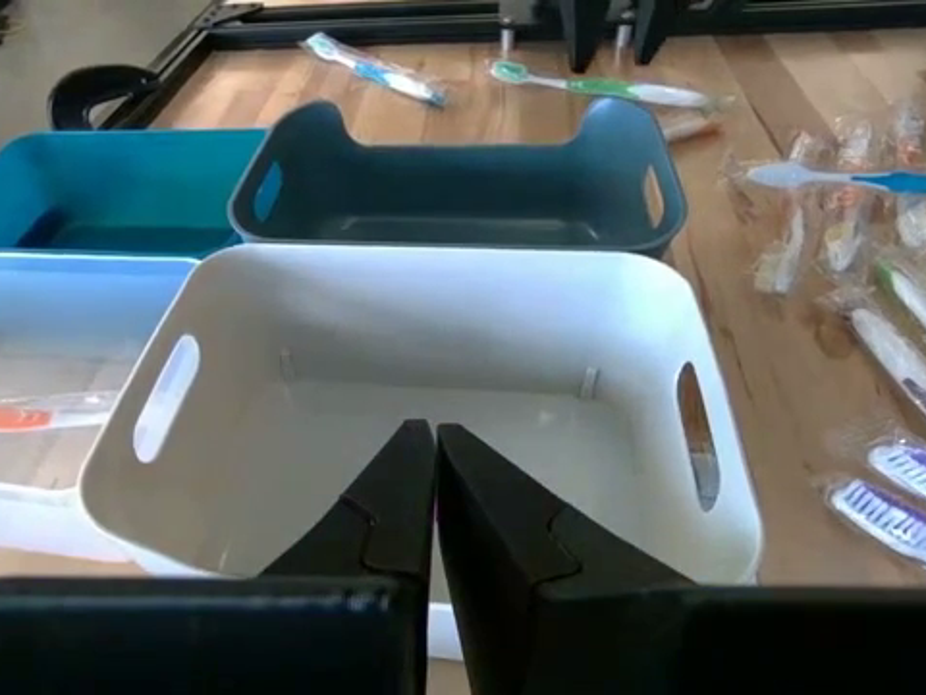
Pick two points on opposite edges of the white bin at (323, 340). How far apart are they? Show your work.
True size ~ 20.4 cm
Edge pixels: (115, 408), (731, 418)
Apparent size = sqrt((731 - 115)**2 + (418 - 408)**2) = 616 px
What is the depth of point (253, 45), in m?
0.670
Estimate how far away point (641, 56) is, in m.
0.381
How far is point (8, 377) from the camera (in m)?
0.347
